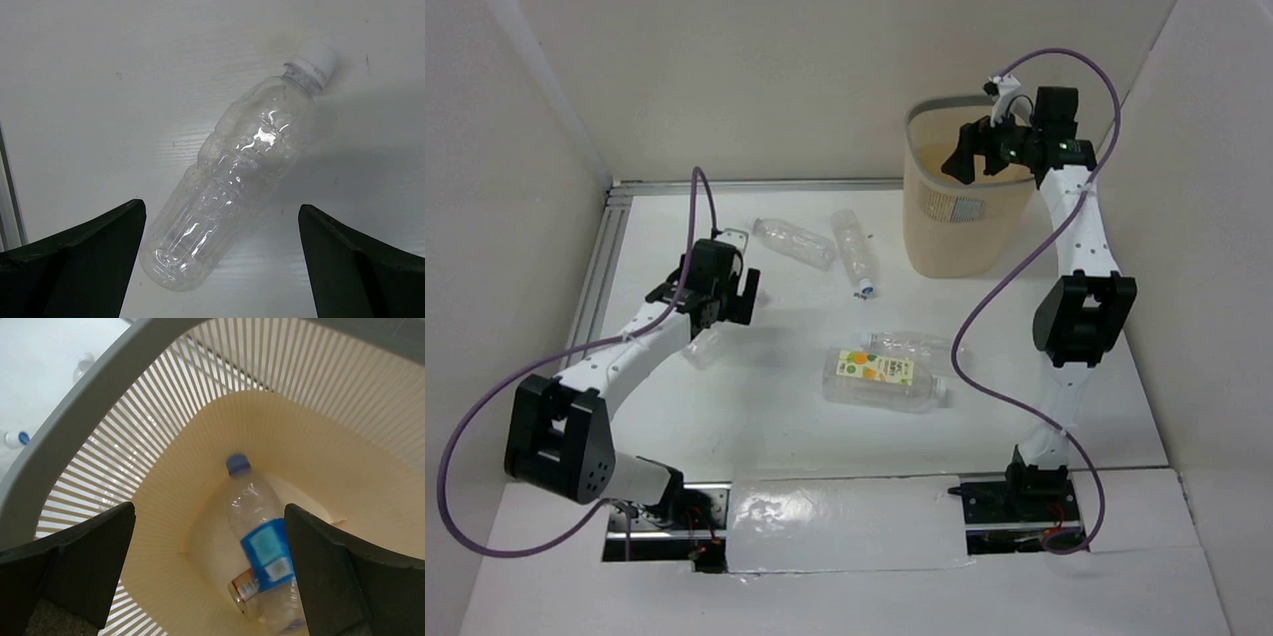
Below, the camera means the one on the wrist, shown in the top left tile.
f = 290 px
how far do I still have to push forward to be even with the bare white-capped bottle @ (232, 181)
[inches]
Answer:
1.7 in
Tell me the sideways distance I'd have to cover to line up with the bare white-capped bottle @ (232, 181). [inches]
Answer:
0.2 in right
